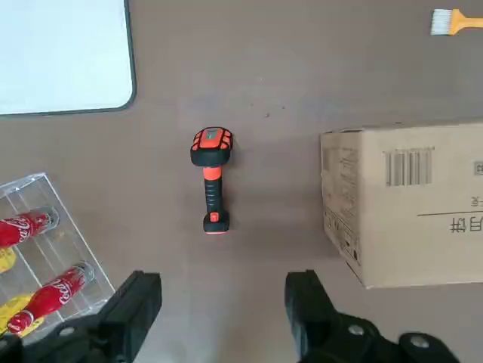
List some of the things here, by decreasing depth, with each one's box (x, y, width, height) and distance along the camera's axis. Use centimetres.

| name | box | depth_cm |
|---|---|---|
| clear plastic tray | [0, 173, 114, 170] | 62.9 |
| white board | [0, 0, 135, 114] | 57.2 |
| yellow plastic object | [0, 248, 17, 25] | 54.4 |
| yellow plastic object | [449, 9, 34, 27] | 53.1 |
| red Coca-Cola bottle | [7, 261, 87, 73] | 52.3 |
| red Coca-Cola bottle | [0, 206, 59, 42] | 51.5 |
| orange black flashlight | [190, 127, 43, 107] | 49.6 |
| brown cardboard box | [321, 123, 162, 164] | 35.1 |

